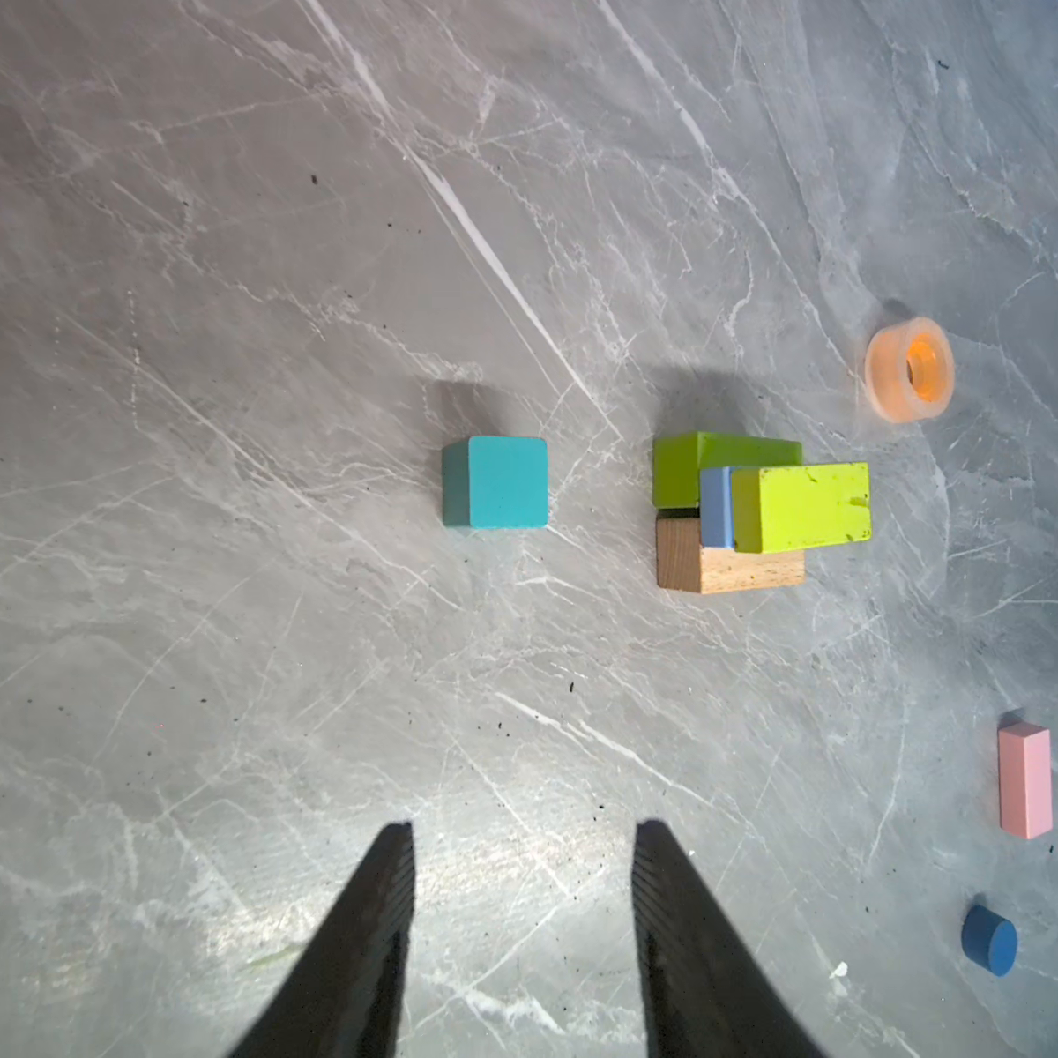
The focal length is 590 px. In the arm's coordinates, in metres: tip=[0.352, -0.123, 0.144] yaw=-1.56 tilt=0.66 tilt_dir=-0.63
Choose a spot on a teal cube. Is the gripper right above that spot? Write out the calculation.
Teal cube: at (490, 468)
Going straight down, the gripper lands at: (364, 687)
Error right in the picture: about 0.036 m
Error up in the picture: about 0.073 m
Picture right, in the arm's axes = (cos(yaw), sin(yaw)) = (cos(-1.56), sin(-1.56)) = (0.011, -1.000)
Picture up, in the arm's axes = (-sin(yaw), cos(yaw)) = (1.000, 0.011)
Move = error right * picture right + error up * picture up = 0.036 * (0.011, -1.000) + 0.073 * (1.000, 0.011) = (0.073, -0.035) m
Target = tip + move = (0.352, -0.123) + (0.073, -0.035) = (0.425, -0.158) m
Length of the move = sqrt(0.073^2 + (-0.035)^2) = 0.081 m
Lined up (within 0.02 m)? 0.081 >= 0.02, so no
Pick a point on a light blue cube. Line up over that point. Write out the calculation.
Light blue cube: at (714, 479)
Going straight down, the gripper lands at: (364, 687)
Error right in the picture: about 0.127 m
Error up in the picture: about 0.072 m
Picture right, in the arm's axes = (cos(yaw), sin(yaw)) = (cos(-1.56), sin(-1.56)) = (0.011, -1.000)
Picture up, in the arm's axes = (-sin(yaw), cos(yaw)) = (1.000, 0.011)
Move = error right * picture right + error up * picture up = 0.127 * (0.011, -1.000) + 0.072 * (1.000, 0.011) = (0.073, -0.126) m
Target = tip + move = (0.352, -0.123) + (0.073, -0.126) = (0.425, -0.249) m
Length of the move = sqrt(0.073^2 + (-0.126)^2) = 0.146 m
Lined up to begin with (within 0.02 m)? 0.146 >= 0.02, so no
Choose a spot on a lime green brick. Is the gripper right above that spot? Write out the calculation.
Lime green brick: at (802, 509)
Going straight down, the gripper lands at: (364, 687)
Error right in the picture: about 0.151 m
Error up in the picture: about 0.060 m
Picture right, in the arm's axes = (cos(yaw), sin(yaw)) = (cos(-1.56), sin(-1.56)) = (0.011, -1.000)
Picture up, in the arm's axes = (-sin(yaw), cos(yaw)) = (1.000, 0.011)
Move = error right * picture right + error up * picture up = 0.151 * (0.011, -1.000) + 0.060 * (1.000, 0.011) = (0.062, -0.150) m
Target = tip + move = (0.352, -0.123) + (0.062, -0.150) = (0.414, -0.273) m
Length of the move = sqrt(0.062^2 + (-0.150)^2) = 0.162 m
Lined up (within 0.02 m)? 0.162 >= 0.02, so no
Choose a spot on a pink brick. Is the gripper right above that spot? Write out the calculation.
Pink brick: at (1025, 743)
Going straight down, the gripper lands at: (364, 687)
Error right in the picture: about 0.399 m
Error up in the picture: about -0.067 m
Picture right, in the arm's axes = (cos(yaw), sin(yaw)) = (cos(-1.56), sin(-1.56)) = (0.011, -1.000)
Picture up, in the arm's axes = (-sin(yaw), cos(yaw)) = (1.000, 0.011)
Move = error right * picture right + error up * picture up = 0.399 * (0.011, -1.000) + (-0.067) * (1.000, 0.011) = (-0.063, -0.400) m
Target = tip + move = (0.352, -0.123) + (-0.063, -0.400) = (0.289, -0.523) m
Length of the move = sqrt((-0.063)^2 + (-0.400)^2) = 0.405 m
Lined up (within 0.02 m)? 0.405 >= 0.02, so no
